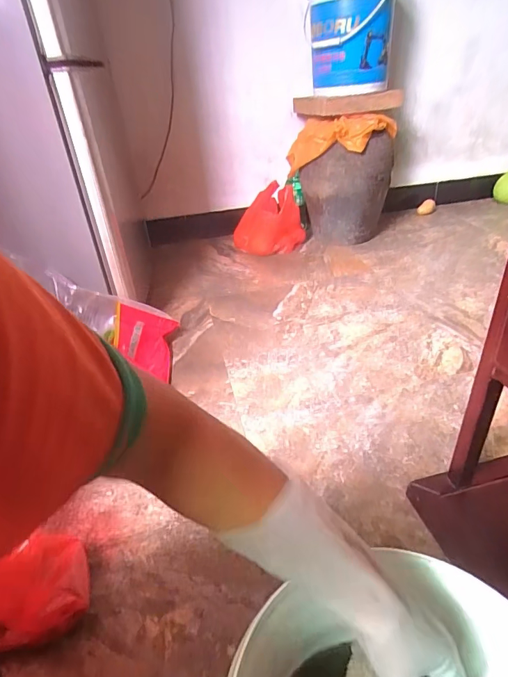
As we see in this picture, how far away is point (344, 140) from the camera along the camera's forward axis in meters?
1.414

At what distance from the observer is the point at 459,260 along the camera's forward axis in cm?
152.2

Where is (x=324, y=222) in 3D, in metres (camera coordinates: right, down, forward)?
(0.277, -0.457, 1.673)

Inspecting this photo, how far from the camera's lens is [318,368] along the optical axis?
104.9cm

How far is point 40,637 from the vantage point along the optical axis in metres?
0.571

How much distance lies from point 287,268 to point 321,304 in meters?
0.315

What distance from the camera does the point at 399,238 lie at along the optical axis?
1.719 m

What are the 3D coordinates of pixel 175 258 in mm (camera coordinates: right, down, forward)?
(-308, -316, 1678)

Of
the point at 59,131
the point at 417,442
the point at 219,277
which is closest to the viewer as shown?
the point at 417,442

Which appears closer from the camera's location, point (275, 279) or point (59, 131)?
point (59, 131)

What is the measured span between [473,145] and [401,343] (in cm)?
145.0

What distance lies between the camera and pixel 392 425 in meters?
0.881

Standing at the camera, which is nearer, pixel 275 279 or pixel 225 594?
pixel 225 594

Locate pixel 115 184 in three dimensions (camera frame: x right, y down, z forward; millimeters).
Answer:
(-471, -523, 1449)

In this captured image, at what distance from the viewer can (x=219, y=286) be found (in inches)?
59.92

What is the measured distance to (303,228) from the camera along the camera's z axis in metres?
1.781

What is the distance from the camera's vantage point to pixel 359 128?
1.435m

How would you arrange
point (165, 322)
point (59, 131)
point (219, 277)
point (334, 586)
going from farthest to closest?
1. point (219, 277)
2. point (165, 322)
3. point (59, 131)
4. point (334, 586)

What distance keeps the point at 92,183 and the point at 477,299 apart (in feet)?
3.737

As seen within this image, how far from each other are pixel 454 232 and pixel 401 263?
433mm

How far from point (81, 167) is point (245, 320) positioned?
592 mm

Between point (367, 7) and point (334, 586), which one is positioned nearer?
point (334, 586)

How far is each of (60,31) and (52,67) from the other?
0.071m
